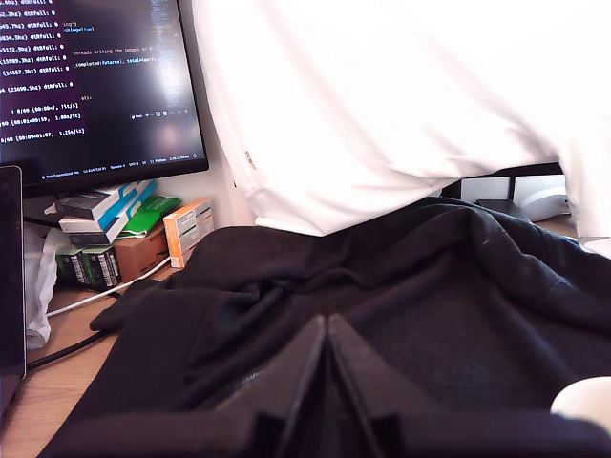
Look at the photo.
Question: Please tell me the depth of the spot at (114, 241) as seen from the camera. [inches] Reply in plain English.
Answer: The camera sees the spot at (114, 241) at a depth of 22.4 in.

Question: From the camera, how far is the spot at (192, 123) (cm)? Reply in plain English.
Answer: The distance from the camera to the spot at (192, 123) is 57.1 cm.

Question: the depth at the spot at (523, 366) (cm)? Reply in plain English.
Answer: Relative to the camera, the spot at (523, 366) sits at a depth of 35.0 cm.

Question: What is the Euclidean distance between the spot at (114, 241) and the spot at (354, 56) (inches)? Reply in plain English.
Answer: A string stretched from the spot at (114, 241) to the spot at (354, 56) would measure 15.1 in.

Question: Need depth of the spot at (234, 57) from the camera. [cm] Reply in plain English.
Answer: The spot at (234, 57) is at a depth of 45.4 cm.

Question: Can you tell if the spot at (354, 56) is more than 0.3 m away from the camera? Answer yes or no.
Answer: yes

